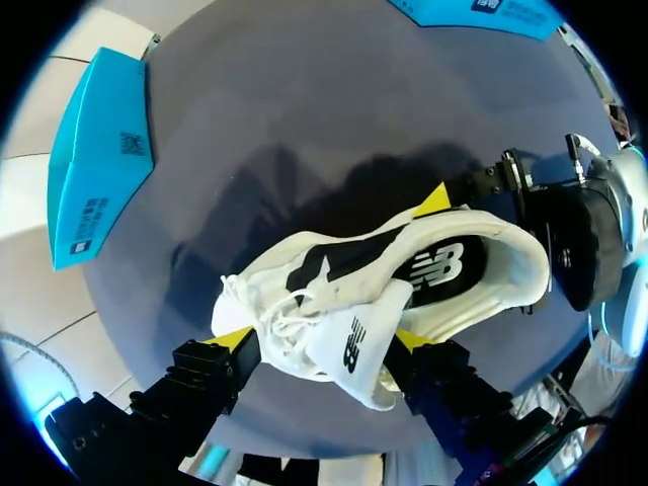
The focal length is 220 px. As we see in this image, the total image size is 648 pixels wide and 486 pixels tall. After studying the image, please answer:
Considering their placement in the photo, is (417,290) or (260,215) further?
(260,215)

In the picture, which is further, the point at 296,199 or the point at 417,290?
the point at 296,199

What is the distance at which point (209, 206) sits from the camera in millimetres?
219

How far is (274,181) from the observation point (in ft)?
0.665

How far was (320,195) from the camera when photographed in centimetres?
19.9

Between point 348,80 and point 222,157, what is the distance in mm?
160

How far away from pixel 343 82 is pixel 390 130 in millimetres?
71

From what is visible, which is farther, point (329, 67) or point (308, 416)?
point (308, 416)

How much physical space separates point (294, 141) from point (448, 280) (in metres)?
0.191

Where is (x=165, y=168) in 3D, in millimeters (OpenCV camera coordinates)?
(-213, -108, 220)

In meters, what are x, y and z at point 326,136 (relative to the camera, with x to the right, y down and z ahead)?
(0.004, -0.107, 0.186)

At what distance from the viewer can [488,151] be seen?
16.0 cm

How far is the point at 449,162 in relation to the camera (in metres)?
0.172

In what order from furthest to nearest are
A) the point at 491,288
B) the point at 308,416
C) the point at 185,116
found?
the point at 308,416 → the point at 185,116 → the point at 491,288

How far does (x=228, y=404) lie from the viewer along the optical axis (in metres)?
0.061

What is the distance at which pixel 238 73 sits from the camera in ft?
0.597

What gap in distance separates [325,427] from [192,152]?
457 mm

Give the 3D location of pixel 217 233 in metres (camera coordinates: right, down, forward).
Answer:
(-0.120, -0.017, 0.224)

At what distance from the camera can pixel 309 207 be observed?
0.665 ft

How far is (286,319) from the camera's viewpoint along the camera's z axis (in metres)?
0.119

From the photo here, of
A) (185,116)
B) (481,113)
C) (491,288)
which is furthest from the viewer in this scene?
(185,116)

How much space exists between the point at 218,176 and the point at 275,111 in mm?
95

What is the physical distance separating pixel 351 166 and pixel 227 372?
185 mm
